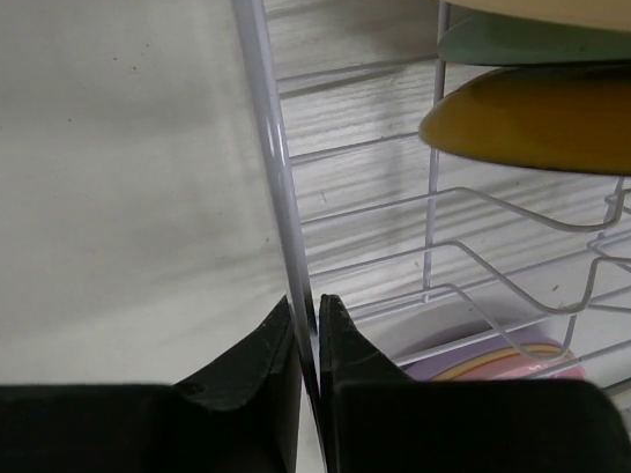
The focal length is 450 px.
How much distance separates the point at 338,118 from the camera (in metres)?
0.19

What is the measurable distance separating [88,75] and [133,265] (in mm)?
84

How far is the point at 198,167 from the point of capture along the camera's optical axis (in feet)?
0.61

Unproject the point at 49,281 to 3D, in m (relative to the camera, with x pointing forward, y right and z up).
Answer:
(0.198, -0.116, -0.020)

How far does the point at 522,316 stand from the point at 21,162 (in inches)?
12.41

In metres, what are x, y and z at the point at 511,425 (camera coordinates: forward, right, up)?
(0.031, 0.014, -0.013)

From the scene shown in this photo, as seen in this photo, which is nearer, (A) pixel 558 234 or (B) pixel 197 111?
(B) pixel 197 111

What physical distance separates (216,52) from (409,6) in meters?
0.07

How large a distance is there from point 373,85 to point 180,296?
0.14m

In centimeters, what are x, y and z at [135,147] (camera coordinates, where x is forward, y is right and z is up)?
(17.4, -6.8, 3.4)

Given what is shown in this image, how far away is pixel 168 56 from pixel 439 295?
20.5 centimetres

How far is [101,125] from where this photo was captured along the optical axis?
16.6 cm

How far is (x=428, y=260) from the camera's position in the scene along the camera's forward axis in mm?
259

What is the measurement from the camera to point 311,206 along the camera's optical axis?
0.703 feet

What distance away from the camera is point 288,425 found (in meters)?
0.09

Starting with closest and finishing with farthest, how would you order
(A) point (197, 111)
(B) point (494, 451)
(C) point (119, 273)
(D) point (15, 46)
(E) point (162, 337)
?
(B) point (494, 451) → (D) point (15, 46) → (A) point (197, 111) → (C) point (119, 273) → (E) point (162, 337)

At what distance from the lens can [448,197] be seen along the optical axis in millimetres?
235

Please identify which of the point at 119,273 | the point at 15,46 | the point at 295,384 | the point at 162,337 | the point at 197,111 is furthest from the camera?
the point at 162,337

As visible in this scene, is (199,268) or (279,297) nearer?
(199,268)

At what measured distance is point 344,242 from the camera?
23.4cm

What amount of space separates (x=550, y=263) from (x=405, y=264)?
0.11m

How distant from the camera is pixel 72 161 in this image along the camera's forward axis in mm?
171

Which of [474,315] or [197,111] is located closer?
[197,111]
